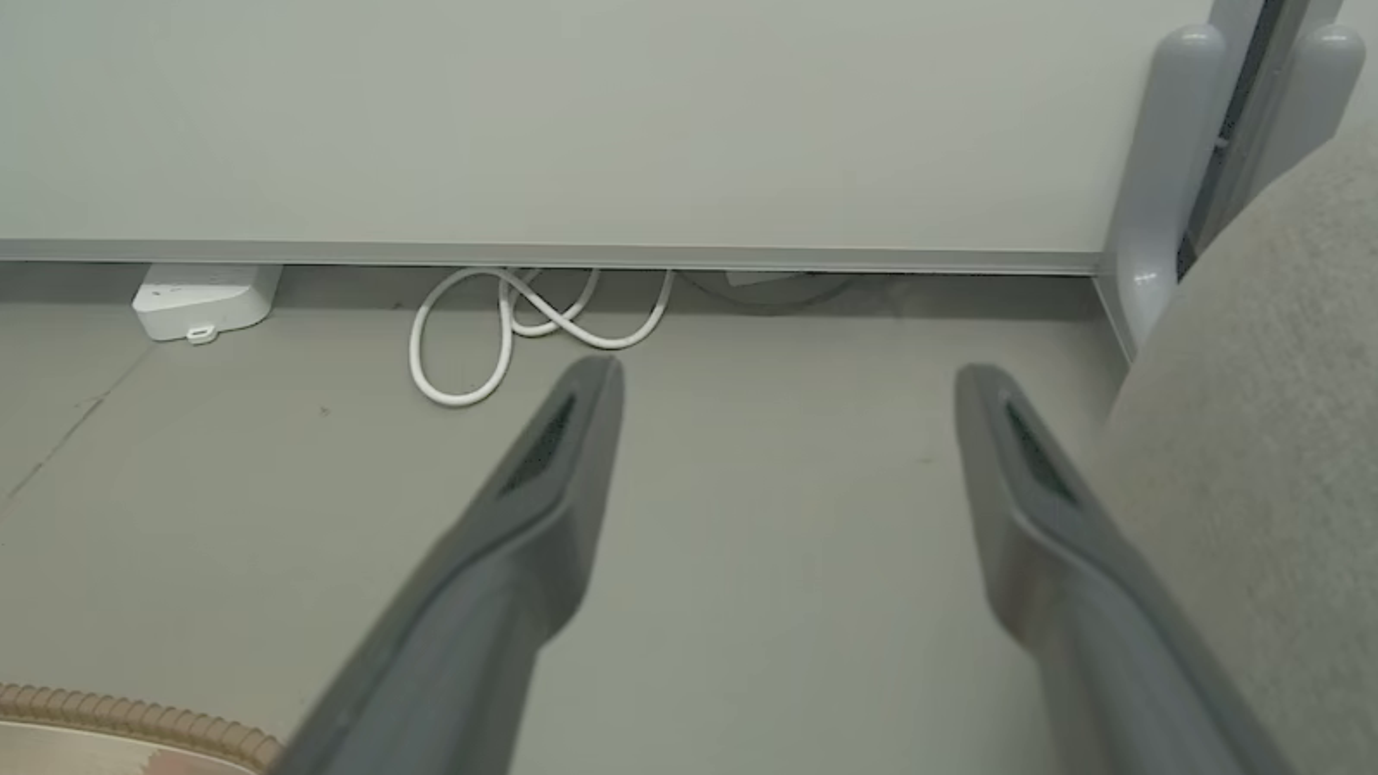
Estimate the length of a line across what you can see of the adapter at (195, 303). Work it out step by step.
Actual size ≈ 10.3 cm
Edges: (132, 302), (271, 305)
Size in the image = √((271 - 132)² + (305 - 302)²) = 139 px
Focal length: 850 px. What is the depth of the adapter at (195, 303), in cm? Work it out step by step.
Distance = focal length × actual size / size in the image = 850 × 10.3 / 139 = 63.0 cm
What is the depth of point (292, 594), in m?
0.496
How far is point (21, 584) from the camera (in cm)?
50.1
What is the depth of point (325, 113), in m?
0.548
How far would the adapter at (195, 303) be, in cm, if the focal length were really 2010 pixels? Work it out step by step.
Distance = focal length × actual size / size in the image = 2010 × 10.3 / 139 = 148.9 cm
